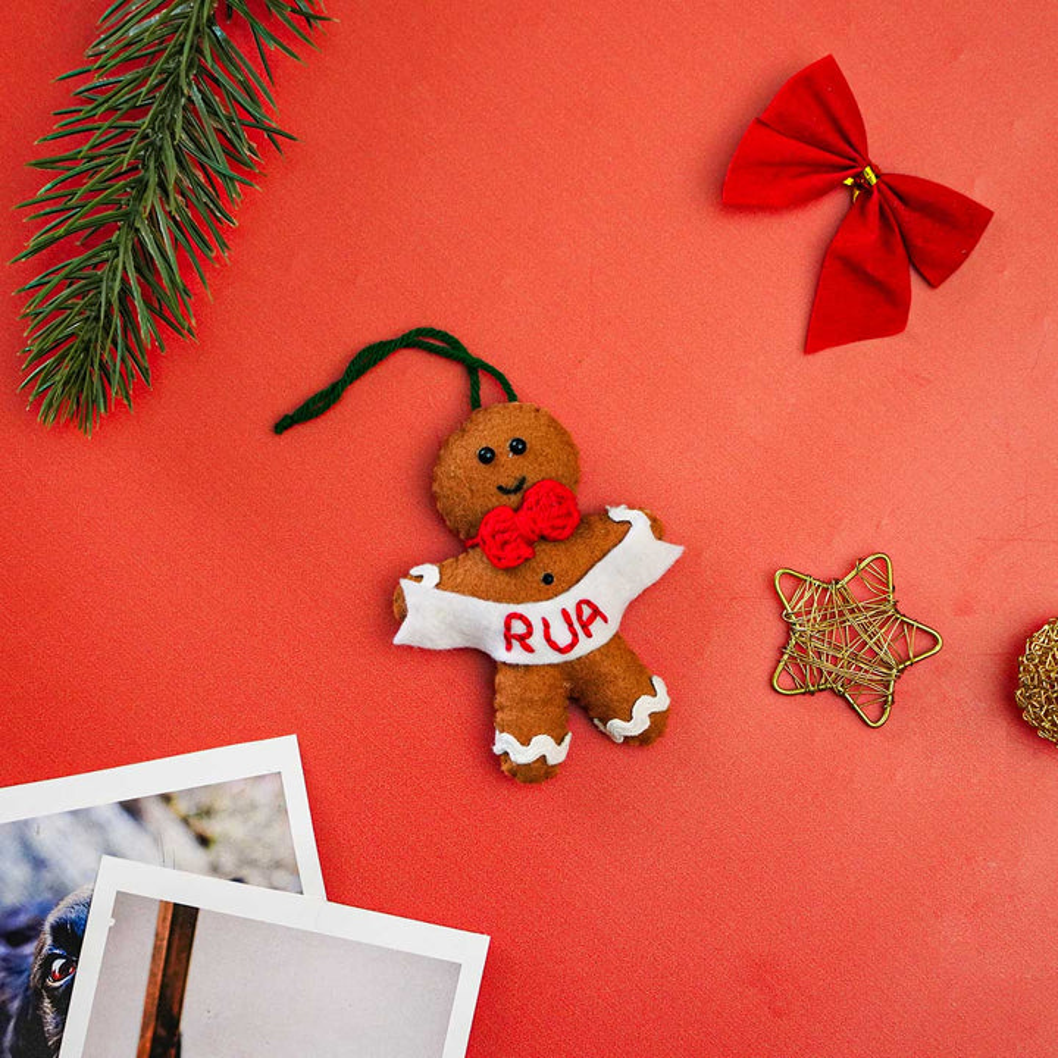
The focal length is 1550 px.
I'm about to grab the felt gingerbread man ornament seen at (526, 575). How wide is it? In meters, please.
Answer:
0.081 m
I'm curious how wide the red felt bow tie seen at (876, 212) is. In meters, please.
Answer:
0.074 m
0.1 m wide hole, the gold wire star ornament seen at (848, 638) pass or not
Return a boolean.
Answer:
true
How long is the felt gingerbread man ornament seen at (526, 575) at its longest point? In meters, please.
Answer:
0.129 m
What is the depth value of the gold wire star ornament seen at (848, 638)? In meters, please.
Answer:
0.462 m
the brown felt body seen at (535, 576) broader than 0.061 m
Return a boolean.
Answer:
true
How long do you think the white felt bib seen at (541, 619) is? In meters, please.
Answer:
0.084 m
